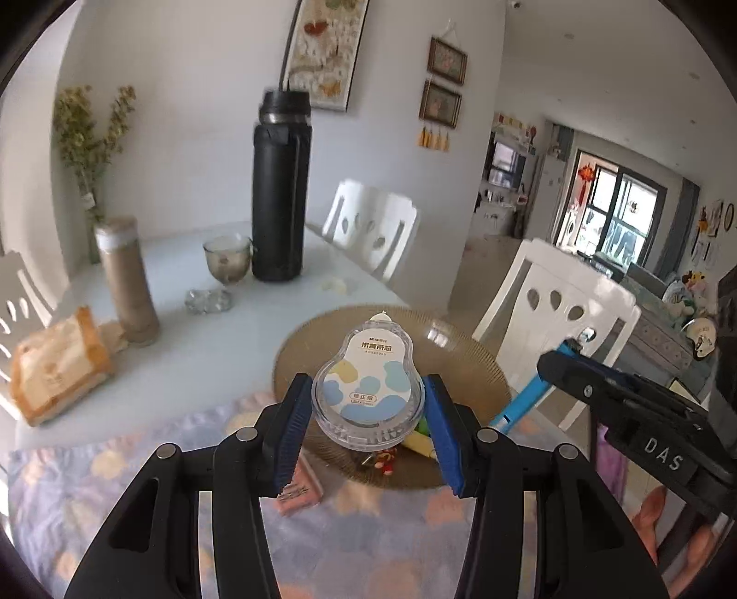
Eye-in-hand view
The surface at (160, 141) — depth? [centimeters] 56.6 cm
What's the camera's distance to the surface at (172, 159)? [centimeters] 62.5 cm
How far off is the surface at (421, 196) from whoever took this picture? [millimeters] 1286 mm
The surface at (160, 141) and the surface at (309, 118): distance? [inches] 21.2 in
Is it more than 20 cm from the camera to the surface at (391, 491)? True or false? True
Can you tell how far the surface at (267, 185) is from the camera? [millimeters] 457 mm
